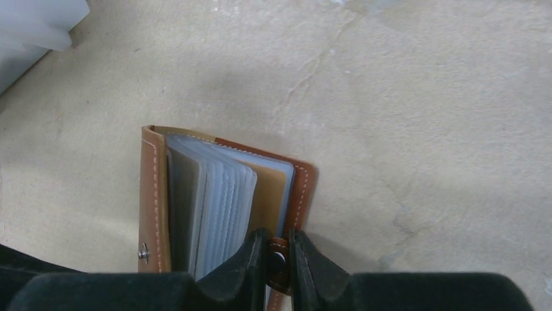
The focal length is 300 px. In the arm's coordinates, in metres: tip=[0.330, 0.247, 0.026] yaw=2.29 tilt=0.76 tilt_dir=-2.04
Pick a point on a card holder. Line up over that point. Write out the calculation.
Card holder: at (295, 184)
Going straight down, the gripper lands at: (281, 224)
Gap right in the picture ~ 0.005 m
Gap up in the picture ~ 0.019 m
Picture right, in the arm's axes = (cos(yaw), sin(yaw)) = (cos(2.29), sin(2.29)) = (-0.659, 0.752)
Picture up, in the arm's axes = (-sin(yaw), cos(yaw)) = (-0.752, -0.659)
Move = gap right * picture right + gap up * picture up = 0.005 * (-0.659, 0.752) + 0.019 * (-0.752, -0.659) = (-0.018, -0.009) m
Goal = tip + move = (0.330, 0.247) + (-0.018, -0.009) = (0.312, 0.238) m
Distance to move = sqrt((-0.018)**2 + (-0.009)**2) = 0.02012 m
Lined up to begin with (within 0.02 m)? 0.02012 >= 0.02, so no
